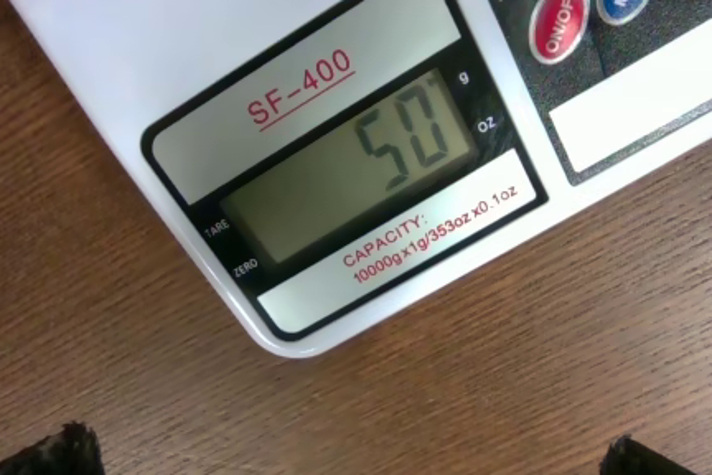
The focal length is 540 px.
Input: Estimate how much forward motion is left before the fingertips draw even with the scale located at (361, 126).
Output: 4.0 cm
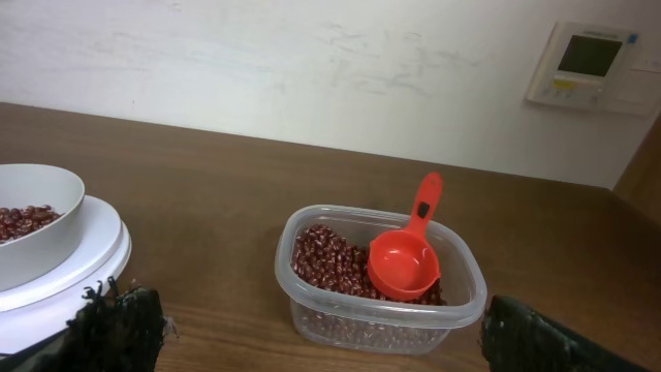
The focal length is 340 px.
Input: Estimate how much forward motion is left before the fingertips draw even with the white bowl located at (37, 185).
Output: 19.2 cm
